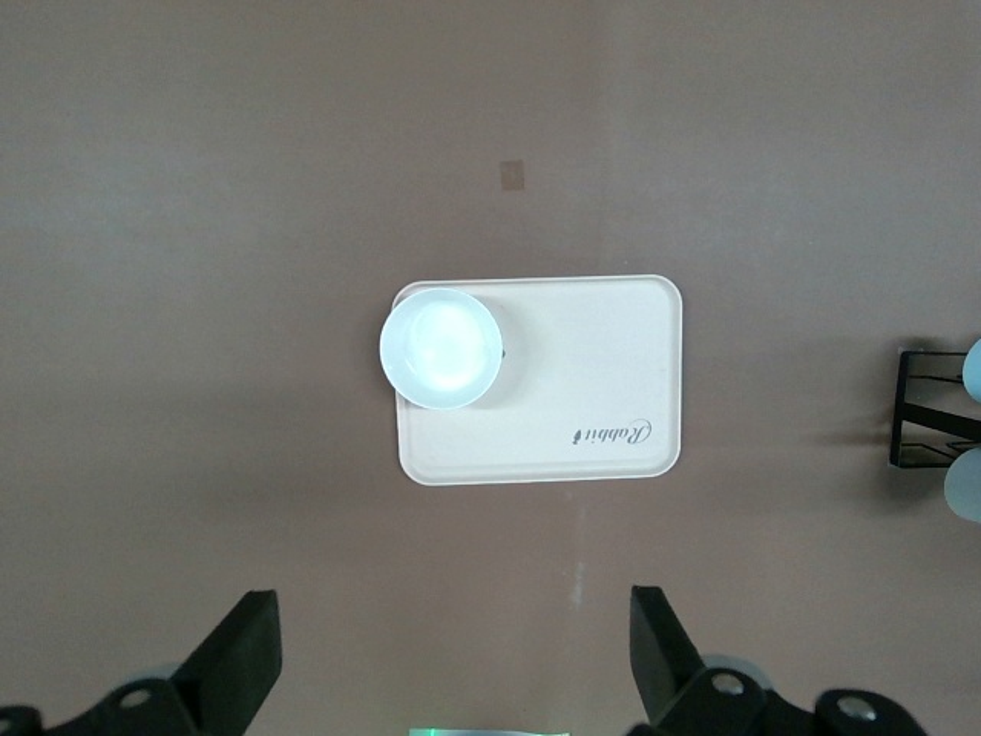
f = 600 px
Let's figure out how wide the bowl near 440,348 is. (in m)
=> approximately 0.120 m
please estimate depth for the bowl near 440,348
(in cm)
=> approximately 61.4 cm
